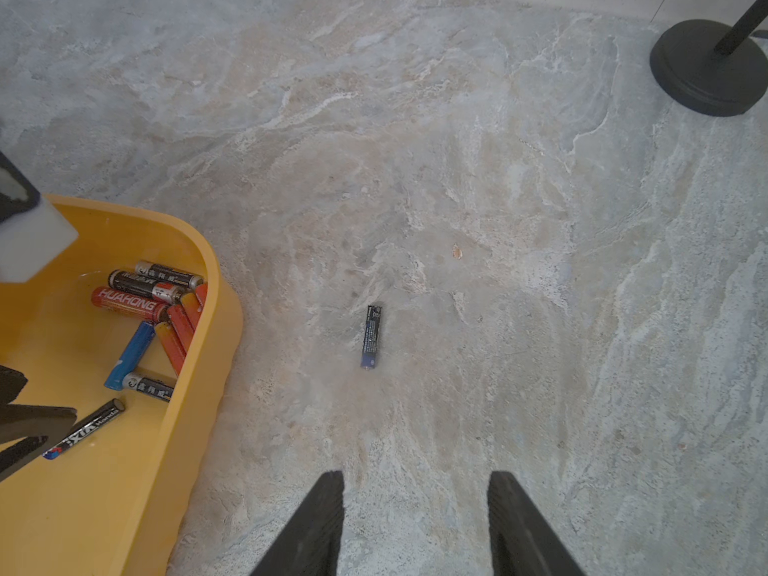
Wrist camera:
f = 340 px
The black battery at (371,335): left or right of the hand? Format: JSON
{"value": "left"}
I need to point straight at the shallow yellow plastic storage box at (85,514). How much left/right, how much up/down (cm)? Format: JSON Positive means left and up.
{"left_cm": 20.1, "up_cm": -11.4}
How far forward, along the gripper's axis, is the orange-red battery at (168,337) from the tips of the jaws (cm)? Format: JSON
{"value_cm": 13.0}
